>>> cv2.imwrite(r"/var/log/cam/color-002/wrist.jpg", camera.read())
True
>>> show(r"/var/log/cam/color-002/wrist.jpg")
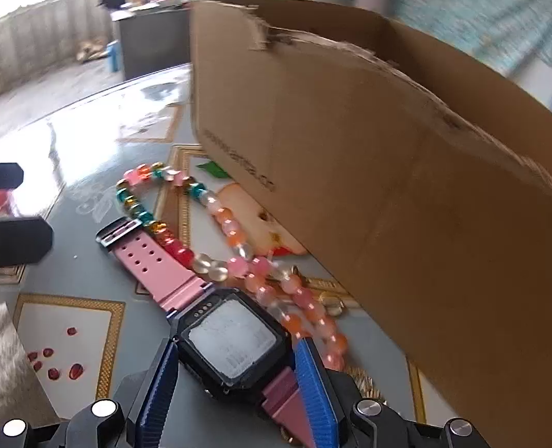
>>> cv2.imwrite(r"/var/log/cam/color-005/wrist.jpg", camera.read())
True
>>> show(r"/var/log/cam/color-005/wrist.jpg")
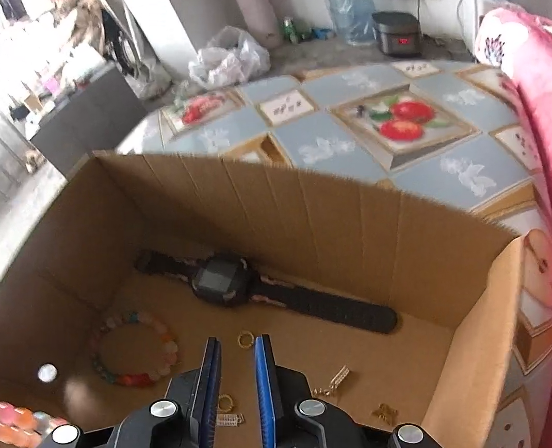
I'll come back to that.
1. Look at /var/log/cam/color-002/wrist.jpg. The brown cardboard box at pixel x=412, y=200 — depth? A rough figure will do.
It's 13 cm away.
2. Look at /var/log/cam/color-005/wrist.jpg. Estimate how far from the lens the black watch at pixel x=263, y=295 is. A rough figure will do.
About 24 cm from the camera.
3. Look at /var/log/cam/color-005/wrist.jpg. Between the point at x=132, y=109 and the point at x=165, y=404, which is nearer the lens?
I'd say the point at x=165, y=404.
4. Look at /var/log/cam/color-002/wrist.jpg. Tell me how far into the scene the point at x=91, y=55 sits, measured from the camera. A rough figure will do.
Maybe 184 cm.
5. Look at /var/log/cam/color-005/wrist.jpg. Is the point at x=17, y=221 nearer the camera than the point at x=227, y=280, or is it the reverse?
The point at x=227, y=280, it seems.
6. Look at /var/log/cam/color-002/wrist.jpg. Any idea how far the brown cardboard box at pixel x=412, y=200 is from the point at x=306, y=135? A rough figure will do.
It's about 6 cm.
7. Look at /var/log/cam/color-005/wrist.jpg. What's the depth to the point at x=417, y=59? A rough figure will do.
128 cm.
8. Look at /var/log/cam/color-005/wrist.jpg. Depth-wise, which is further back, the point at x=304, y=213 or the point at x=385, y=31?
It's the point at x=385, y=31.
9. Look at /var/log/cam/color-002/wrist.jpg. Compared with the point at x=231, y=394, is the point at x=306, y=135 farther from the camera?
yes
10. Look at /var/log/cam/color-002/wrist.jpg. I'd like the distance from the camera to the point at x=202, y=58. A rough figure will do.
Roughly 20 cm.
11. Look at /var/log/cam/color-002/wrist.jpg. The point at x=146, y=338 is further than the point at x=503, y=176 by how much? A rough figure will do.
My estimate is 5 cm.
